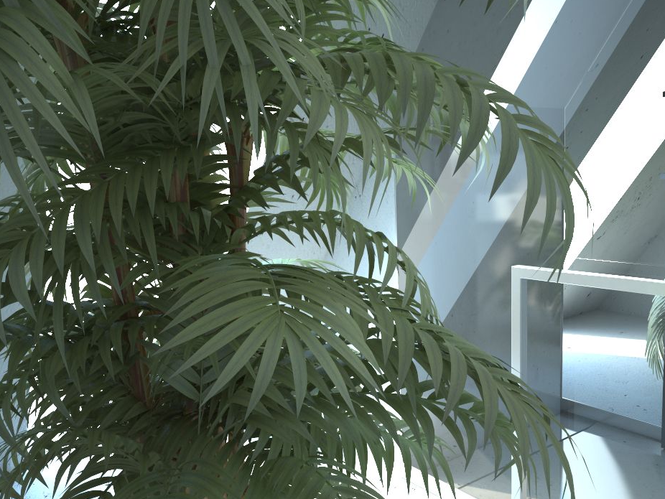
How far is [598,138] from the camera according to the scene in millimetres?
1617

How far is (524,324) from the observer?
5.63 feet

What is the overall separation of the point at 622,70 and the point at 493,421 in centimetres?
127

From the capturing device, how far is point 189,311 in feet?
1.55

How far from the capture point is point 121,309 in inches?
31.3

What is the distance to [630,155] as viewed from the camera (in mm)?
1557

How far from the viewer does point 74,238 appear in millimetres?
777

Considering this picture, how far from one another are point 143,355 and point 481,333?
53.1 inches

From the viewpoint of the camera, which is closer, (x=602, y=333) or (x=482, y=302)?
(x=602, y=333)

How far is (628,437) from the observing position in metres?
1.63

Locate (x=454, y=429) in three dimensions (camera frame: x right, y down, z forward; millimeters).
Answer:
(131, 194, 684)

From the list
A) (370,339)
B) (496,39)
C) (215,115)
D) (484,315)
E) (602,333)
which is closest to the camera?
(370,339)

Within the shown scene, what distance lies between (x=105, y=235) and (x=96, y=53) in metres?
0.30

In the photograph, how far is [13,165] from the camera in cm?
42

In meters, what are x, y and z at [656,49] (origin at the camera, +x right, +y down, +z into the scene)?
(0.74, -0.46, 1.49)

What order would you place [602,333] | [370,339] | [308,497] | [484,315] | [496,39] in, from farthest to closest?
[484,315], [496,39], [602,333], [370,339], [308,497]

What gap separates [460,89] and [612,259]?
3.91 ft

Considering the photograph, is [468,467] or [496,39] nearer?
[496,39]

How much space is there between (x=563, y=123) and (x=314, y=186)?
123cm

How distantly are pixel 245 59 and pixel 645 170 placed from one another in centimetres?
136

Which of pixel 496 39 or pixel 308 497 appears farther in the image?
pixel 496 39

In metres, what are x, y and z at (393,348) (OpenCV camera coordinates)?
(0.07, 0.11, 0.68)

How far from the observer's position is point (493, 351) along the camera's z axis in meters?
1.95
